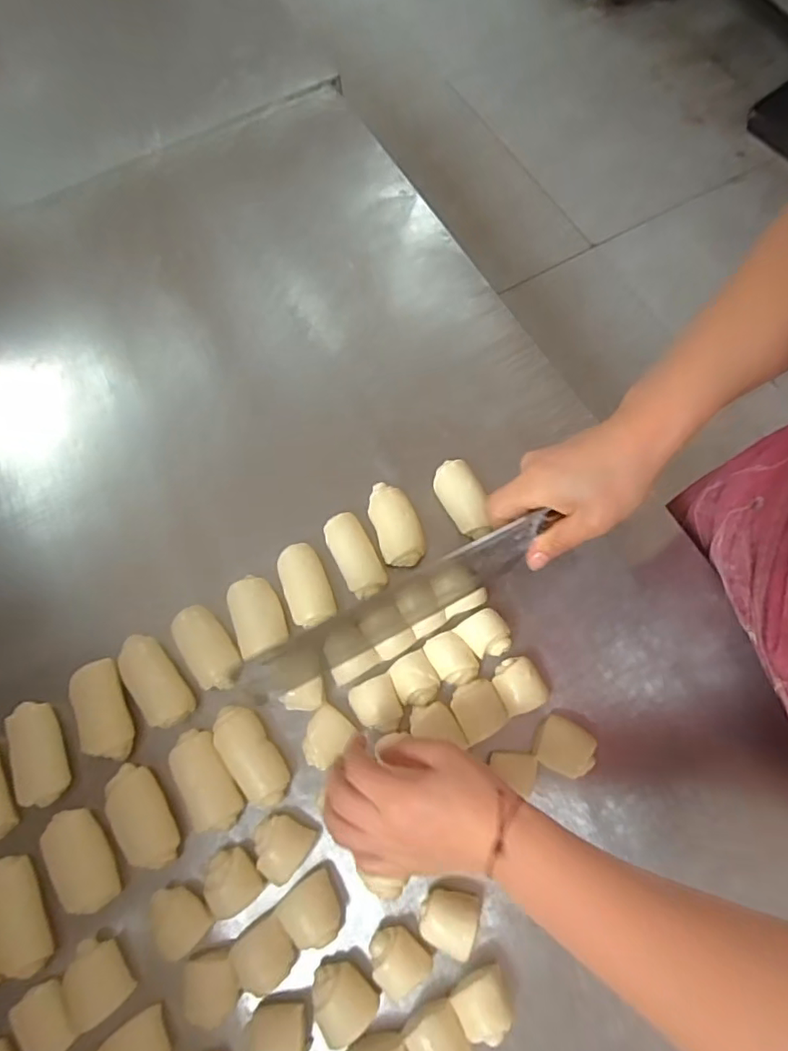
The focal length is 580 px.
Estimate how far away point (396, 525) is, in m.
0.511
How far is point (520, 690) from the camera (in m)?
0.462
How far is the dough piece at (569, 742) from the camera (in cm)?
46.4
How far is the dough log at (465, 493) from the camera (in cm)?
52.8
